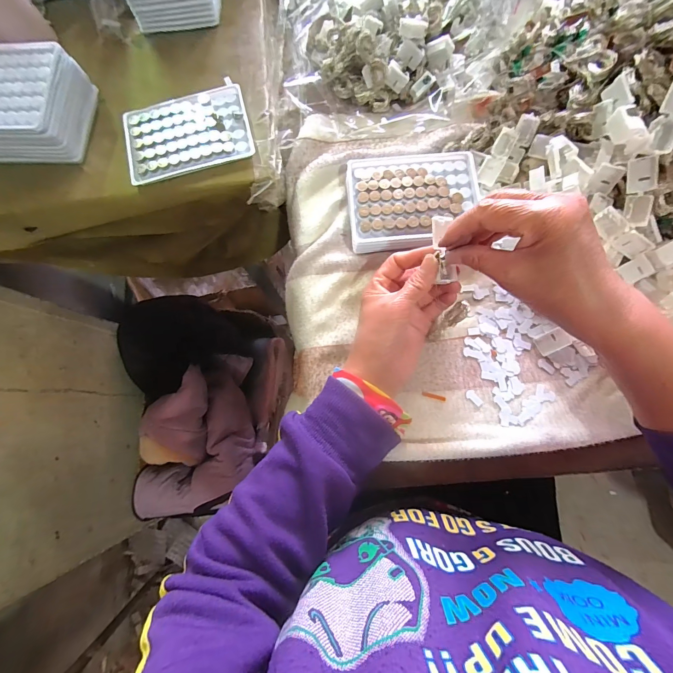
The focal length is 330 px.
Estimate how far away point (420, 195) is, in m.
0.330
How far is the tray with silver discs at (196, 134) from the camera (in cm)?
34.5
